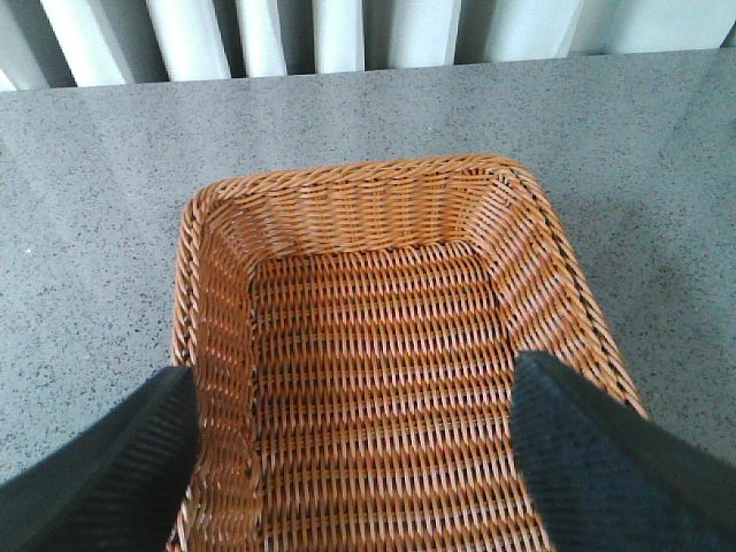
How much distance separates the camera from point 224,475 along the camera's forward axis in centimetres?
30.4

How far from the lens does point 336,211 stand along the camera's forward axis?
406 millimetres

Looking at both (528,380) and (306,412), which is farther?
(306,412)

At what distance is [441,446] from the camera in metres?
0.336

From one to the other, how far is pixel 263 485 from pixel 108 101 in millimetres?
399

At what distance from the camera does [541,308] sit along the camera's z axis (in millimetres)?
360

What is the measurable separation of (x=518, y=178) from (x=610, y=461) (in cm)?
33.7

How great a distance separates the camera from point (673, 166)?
510mm

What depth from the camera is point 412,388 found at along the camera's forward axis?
358mm

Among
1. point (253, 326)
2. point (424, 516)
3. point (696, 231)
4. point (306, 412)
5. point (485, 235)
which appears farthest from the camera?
point (696, 231)

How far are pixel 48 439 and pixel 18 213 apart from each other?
20.1 centimetres

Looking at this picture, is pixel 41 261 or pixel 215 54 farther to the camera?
pixel 215 54

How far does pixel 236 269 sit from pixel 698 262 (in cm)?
35.5

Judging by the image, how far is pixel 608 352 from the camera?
1.040 feet

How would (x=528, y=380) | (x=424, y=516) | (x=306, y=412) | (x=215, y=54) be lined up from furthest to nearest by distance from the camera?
(x=215, y=54) > (x=306, y=412) > (x=424, y=516) > (x=528, y=380)

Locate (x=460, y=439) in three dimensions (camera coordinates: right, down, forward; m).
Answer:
(0.055, 0.114, 0.340)

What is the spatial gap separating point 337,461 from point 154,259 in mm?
212

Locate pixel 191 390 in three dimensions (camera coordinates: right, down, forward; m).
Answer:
(-0.033, 0.026, 0.105)

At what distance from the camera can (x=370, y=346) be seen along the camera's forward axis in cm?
37.6

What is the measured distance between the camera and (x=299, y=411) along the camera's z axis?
0.349m

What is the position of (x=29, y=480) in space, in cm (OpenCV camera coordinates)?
(-4.3, 2.9, 7.1)

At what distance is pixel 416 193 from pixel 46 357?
276mm
